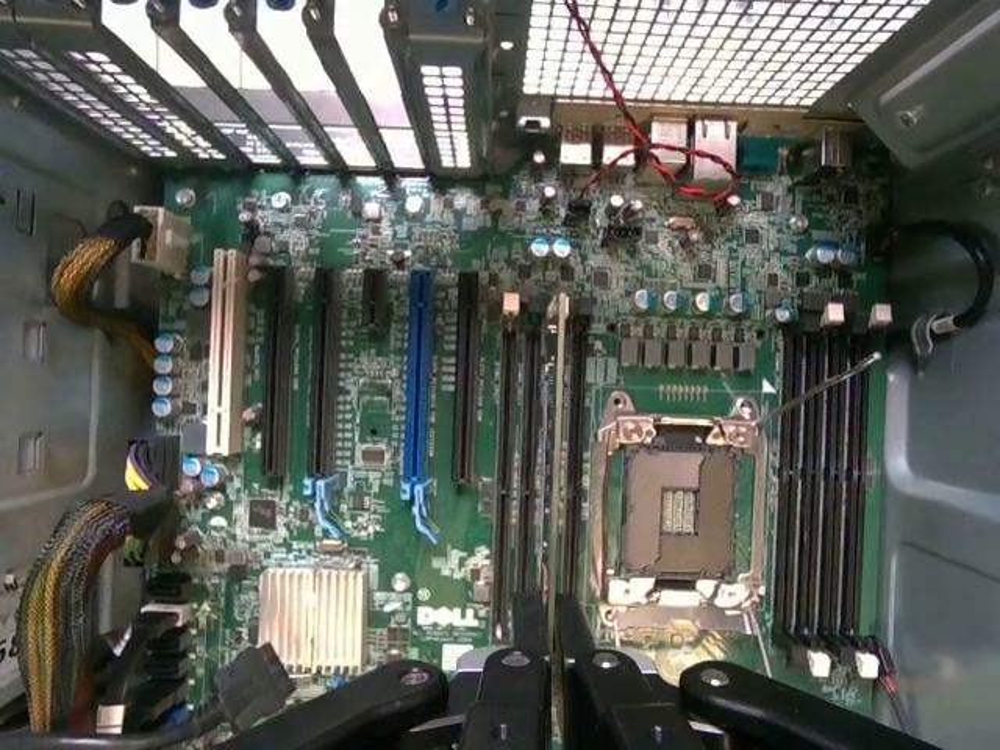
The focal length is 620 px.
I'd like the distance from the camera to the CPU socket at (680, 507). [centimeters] 27.1 centimeters
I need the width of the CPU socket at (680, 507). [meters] 0.078 meters
